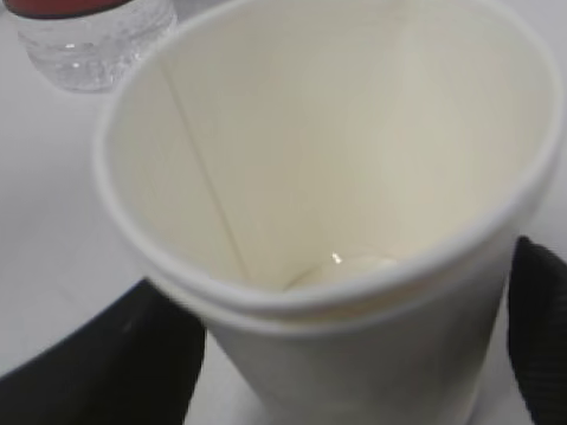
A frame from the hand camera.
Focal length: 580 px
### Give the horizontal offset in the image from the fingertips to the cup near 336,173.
Left by 4 millimetres.

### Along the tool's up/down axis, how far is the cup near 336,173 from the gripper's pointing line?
Up by 11 millimetres.

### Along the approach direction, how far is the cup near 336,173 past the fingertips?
30 millimetres.

